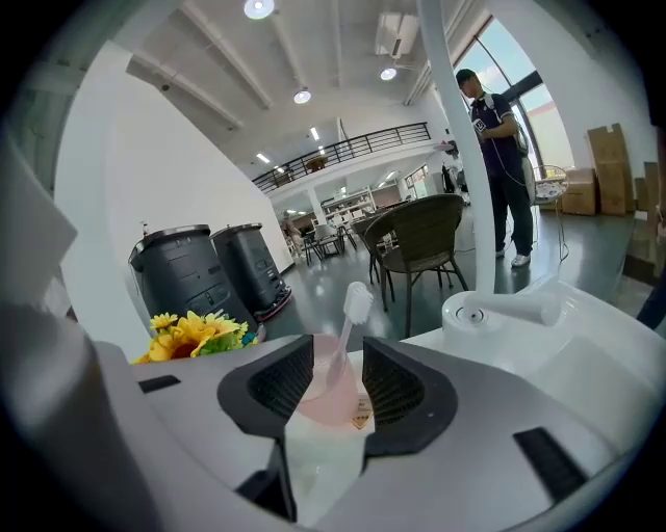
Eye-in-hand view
<question>How far do you reckon the surface at <411, 322> is from the surface at <337, 179> in metres?</question>
<answer>Looks like 5.91 m.</answer>
<question>So how far away from us is the surface at <337, 179> in this picture in metres?</question>
<answer>I'd say 5.62 m.</answer>
<question>How far from the camera would you say the surface at <411, 322> is in metres?</question>
<answer>Around 0.87 m.</answer>
<question>Looking at this photo, what's the depth of the surface at <440, 175> in metres?</question>
<answer>The camera is 4.46 m from the surface at <440, 175>.</answer>
<question>Between the surface at <221, 183> and the surface at <412, 239>, what's the distance in metres?</question>
<answer>Somewhere around 3.08 m.</answer>
<question>What depth would a depth sensor at the camera report for the surface at <221, 183> in metres?</question>
<answer>2.21 m.</answer>
